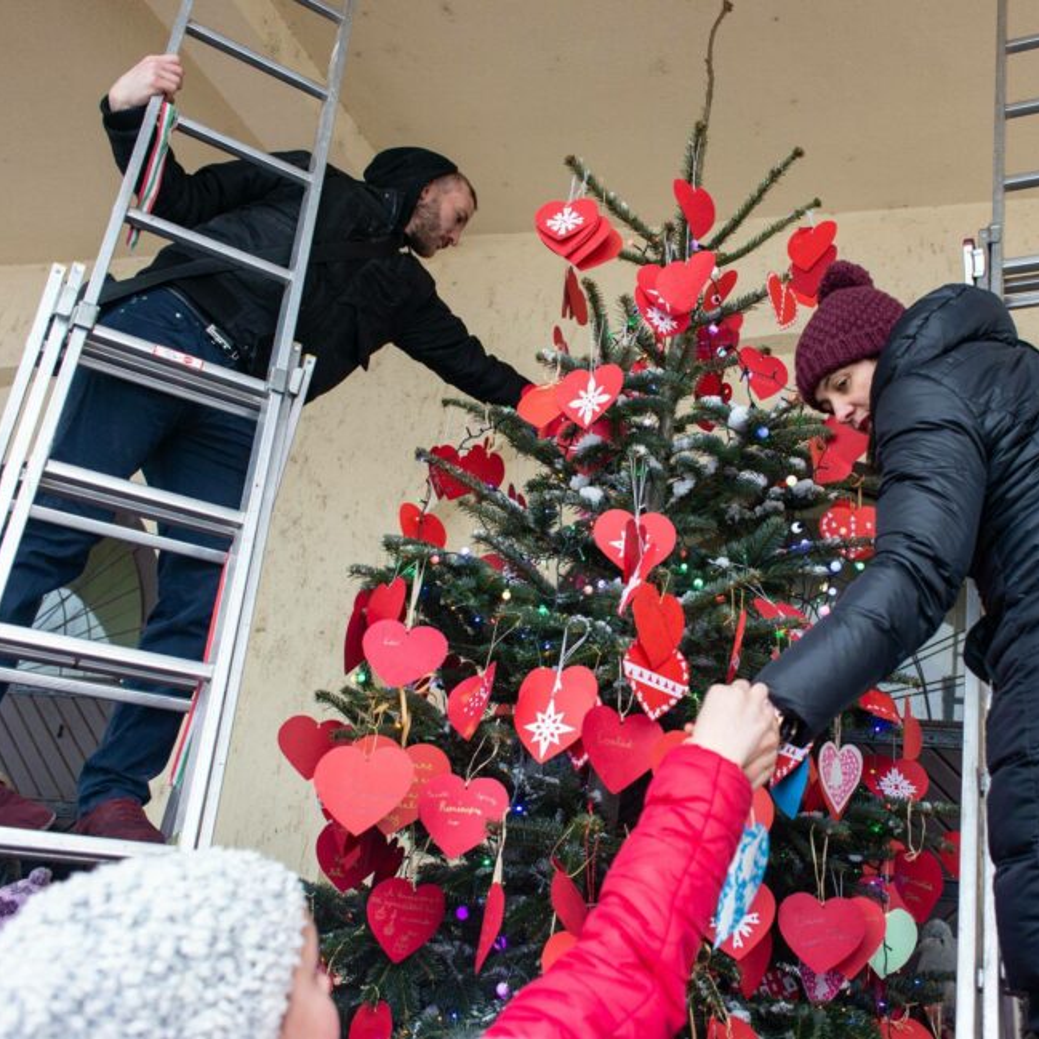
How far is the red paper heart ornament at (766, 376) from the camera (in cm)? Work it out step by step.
Edges: (762, 349), (762, 401)
Real span ≈ 12.9 cm
Span in pixels = 401 − 349 = 52 px
Focal length ≈ 1110 px
Distance from the camera = focal length × real span ÷ span in pixels = 1110 × 12.9 ÷ 52 = 275.4 cm
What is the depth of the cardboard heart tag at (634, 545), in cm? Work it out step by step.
Edges: (592, 537), (677, 537)
Real span ≈ 16.7 cm
Span in pixels = 677 − 592 = 85 px
Distance from the camera = focal length × real span ÷ span in pixels = 1110 × 16.7 ÷ 85 = 218.1 cm
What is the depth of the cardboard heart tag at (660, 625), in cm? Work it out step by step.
Edges: (647, 583), (662, 662)
Real span ≈ 14.6 cm
Span in pixels = √((662 − 647)² + (662 − 583)²) = 80 px
Distance from the camera = focal length × real span ÷ span in pixels = 1110 × 14.6 ÷ 80 = 202.6 cm
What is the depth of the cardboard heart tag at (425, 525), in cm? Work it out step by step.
Edges: (397, 517), (447, 534)
Real span ≈ 12.7 cm
Span in pixels = √((447 − 397)² + (534 − 517)²) = 53 px
Distance from the camera = focal length × real span ÷ span in pixels = 1110 × 12.7 ÷ 53 = 266.0 cm
